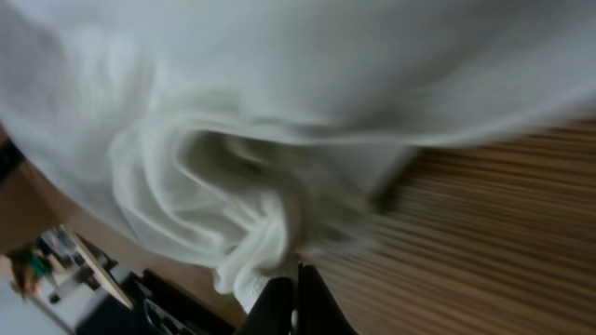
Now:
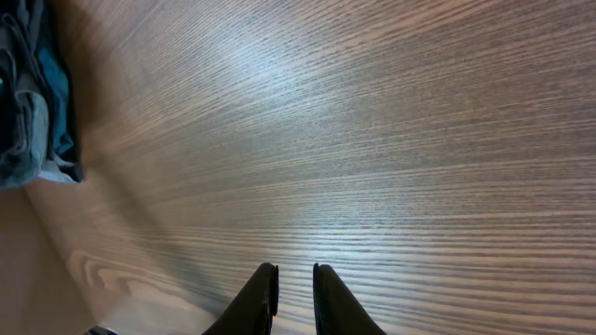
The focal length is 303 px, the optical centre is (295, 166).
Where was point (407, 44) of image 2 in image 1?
out of view
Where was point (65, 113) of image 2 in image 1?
out of view
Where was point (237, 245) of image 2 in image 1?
hidden
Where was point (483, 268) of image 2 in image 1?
out of view
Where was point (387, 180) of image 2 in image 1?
out of view
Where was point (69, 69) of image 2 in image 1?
out of view
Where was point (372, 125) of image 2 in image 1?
out of view
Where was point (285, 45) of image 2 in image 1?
out of view
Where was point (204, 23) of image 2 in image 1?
out of view
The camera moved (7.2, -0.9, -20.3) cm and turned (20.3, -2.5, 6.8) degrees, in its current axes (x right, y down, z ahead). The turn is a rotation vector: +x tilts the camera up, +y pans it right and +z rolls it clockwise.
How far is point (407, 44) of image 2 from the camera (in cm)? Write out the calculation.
Same point in image 1: out of view, so can't triangulate
Depth by eye ≈ 18.1 cm
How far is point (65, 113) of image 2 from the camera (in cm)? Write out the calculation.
Same point in image 1: out of view, so can't triangulate
Depth by eye ≈ 41.8 cm
